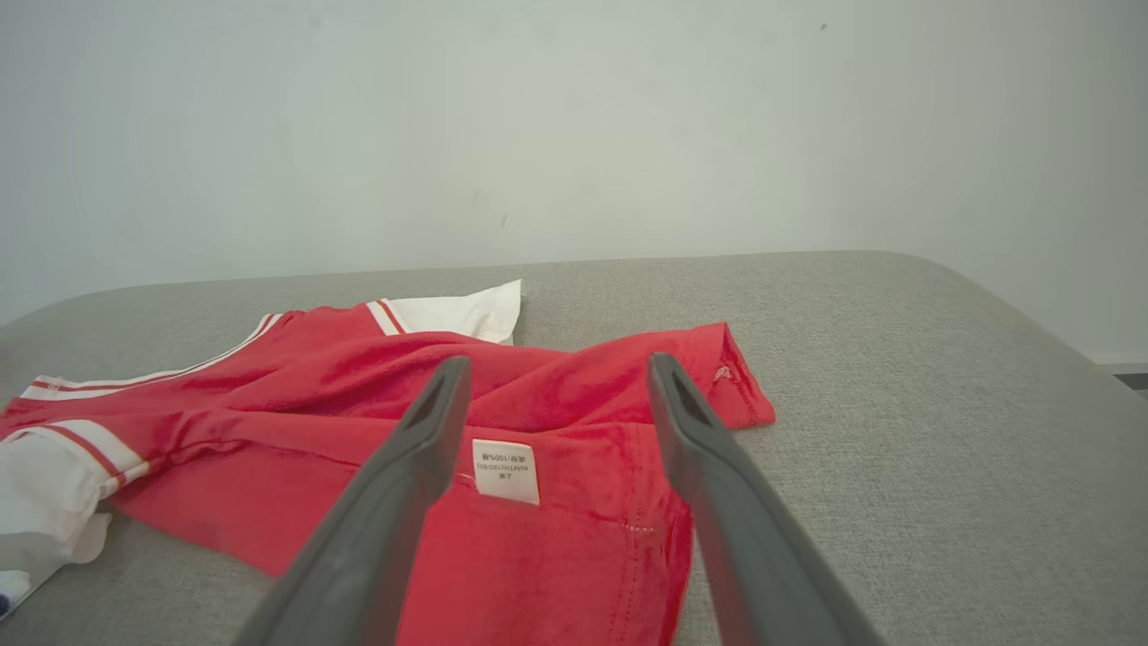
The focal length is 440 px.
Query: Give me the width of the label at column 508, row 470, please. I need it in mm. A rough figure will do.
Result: Around 26 mm
